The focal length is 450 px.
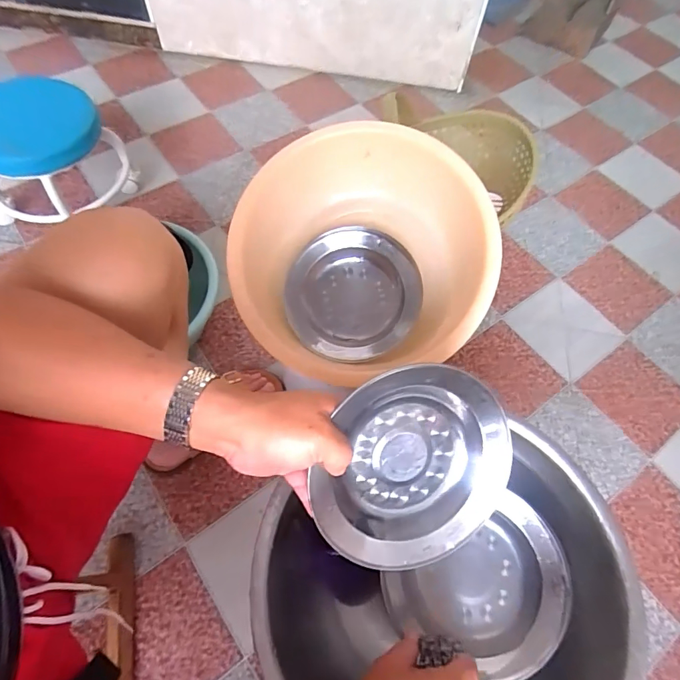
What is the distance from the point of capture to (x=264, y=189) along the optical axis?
0.593 metres

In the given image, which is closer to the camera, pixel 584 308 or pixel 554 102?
pixel 584 308

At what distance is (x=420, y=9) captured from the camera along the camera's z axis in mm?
1111

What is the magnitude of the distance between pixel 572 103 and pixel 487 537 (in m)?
1.272

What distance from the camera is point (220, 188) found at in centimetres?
109.6

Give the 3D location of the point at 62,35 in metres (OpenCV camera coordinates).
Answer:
(-0.861, -0.946, 1.381)

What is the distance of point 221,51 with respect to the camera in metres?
1.322

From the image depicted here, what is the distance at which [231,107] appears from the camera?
4.006ft

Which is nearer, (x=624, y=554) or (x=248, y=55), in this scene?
(x=624, y=554)

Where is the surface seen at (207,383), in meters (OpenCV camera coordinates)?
(-0.101, 0.033, 0.340)

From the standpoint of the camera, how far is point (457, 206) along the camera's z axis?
0.587m

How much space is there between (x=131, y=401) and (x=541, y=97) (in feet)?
4.599

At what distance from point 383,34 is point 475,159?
22.30 inches

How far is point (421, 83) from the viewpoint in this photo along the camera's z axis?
4.131 ft

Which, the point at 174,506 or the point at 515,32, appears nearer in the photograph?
the point at 174,506

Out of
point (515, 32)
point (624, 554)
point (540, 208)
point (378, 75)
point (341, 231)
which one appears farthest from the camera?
point (515, 32)

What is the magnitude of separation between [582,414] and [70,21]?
5.750 feet

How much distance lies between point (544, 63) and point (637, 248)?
0.706 meters

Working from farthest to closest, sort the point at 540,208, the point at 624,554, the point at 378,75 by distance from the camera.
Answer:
the point at 378,75 > the point at 540,208 > the point at 624,554

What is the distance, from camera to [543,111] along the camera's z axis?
127.3 centimetres

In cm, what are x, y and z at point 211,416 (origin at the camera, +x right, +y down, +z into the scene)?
(-9.7, 5.8, 33.5)

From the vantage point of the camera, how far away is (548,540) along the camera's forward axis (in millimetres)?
482

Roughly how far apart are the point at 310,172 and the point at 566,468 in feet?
1.621
